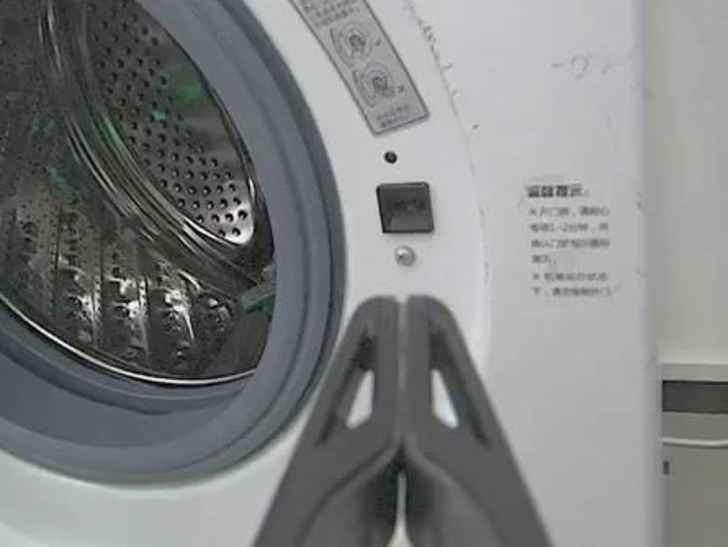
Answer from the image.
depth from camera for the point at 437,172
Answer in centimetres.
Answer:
32.1
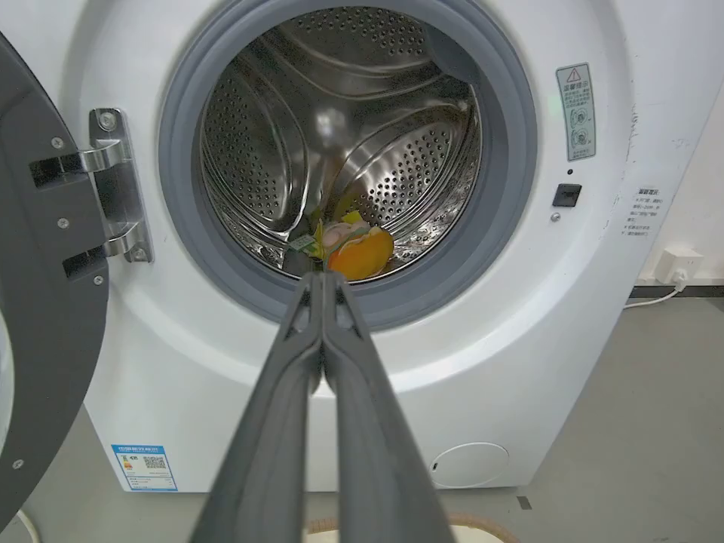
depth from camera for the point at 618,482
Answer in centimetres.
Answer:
63.0
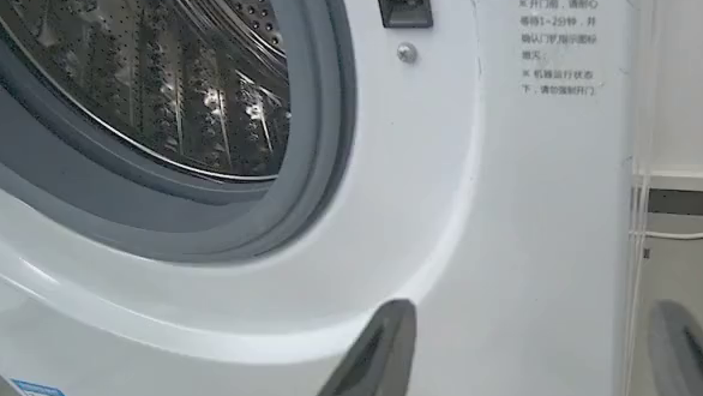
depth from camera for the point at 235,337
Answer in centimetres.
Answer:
47.5
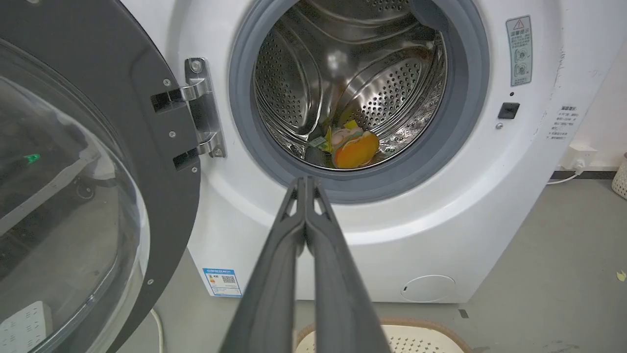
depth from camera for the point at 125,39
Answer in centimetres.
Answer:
21.2
